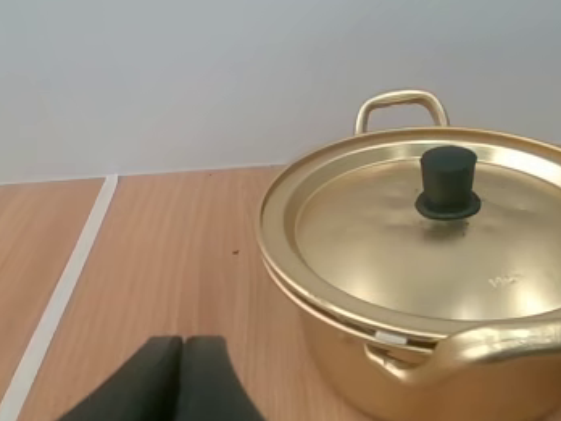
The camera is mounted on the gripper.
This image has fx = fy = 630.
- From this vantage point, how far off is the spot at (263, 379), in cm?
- 30.6 centimeters
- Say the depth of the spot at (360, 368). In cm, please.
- 25.0 centimeters
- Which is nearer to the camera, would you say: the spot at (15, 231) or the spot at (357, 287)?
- The spot at (357, 287)
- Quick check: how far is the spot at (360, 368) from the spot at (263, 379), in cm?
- 7.2 centimeters
